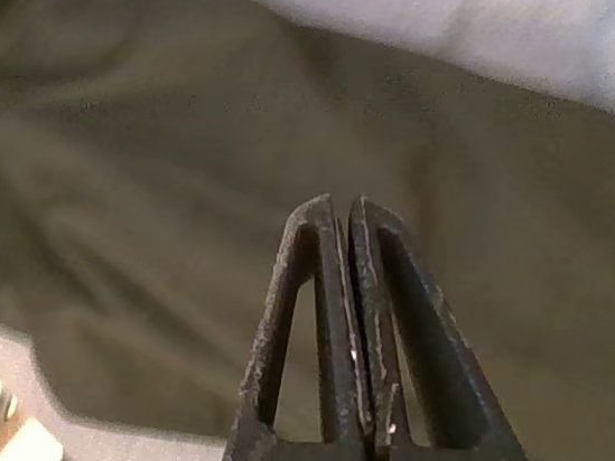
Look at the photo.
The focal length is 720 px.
I wonder if the spot at (578, 460) is further away from the camera than the spot at (61, 325).

no

I wonder if the spot at (86, 94) is further away from the camera than the spot at (415, 190).

yes

So how far away from us is the garment at (345, 160) in this picture? In centimeters, please.

Maybe 20.7 centimetres.

